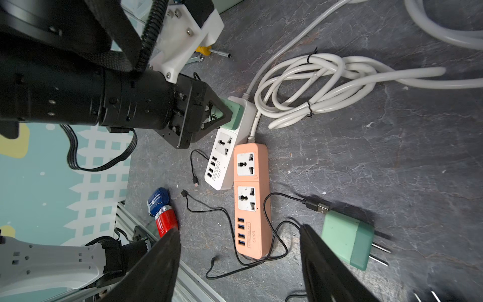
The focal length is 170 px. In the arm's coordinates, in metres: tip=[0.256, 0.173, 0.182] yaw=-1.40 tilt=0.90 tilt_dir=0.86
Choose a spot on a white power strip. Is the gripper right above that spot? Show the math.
White power strip: pixel (218, 173)
Where the gripper would land: (238, 242)
Gap right in the picture ≈ -0.157 m
Gap up in the picture ≈ 0.043 m
Picture right, in the arm's axes = (cos(yaw), sin(yaw)) = (cos(-1.40), sin(-1.40)) = (0.170, -0.985)
Picture up, in the arm's axes = (-sin(yaw), cos(yaw)) = (0.985, 0.170)
Move = gap right · picture right + gap up · picture up = -0.157 · (0.170, -0.985) + 0.043 · (0.985, 0.170) = (0.016, 0.162) m
Goal = tip + move = (0.256, 0.173) + (0.016, 0.162) = (0.272, 0.335) m
Length of the move = √(0.016² + 0.162²) = 0.163 m
Lined up (within 0.02 m)? 0.163 ≥ 0.02, so no
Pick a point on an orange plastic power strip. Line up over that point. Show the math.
Orange plastic power strip: pixel (250, 155)
Where the gripper would land: (238, 242)
Gap right in the picture ≈ -0.088 m (measured parallel to the ground, though from here the point appears right of the landing spot)
Gap up in the picture ≈ 0.068 m
Picture right, in the arm's axes = (cos(yaw), sin(yaw)) = (cos(-1.40), sin(-1.40)) = (0.170, -0.985)
Picture up, in the arm's axes = (-sin(yaw), cos(yaw)) = (0.985, 0.170)
Move = gap right · picture right + gap up · picture up = -0.088 · (0.170, -0.985) + 0.068 · (0.985, 0.170) = (0.052, 0.098) m
Goal = tip + move = (0.256, 0.173) + (0.052, 0.098) = (0.308, 0.271) m
Length of the move = √(0.052² + 0.098²) = 0.111 m
Lined up before moving (within 0.02 m)? 0.111 ≥ 0.02, so no
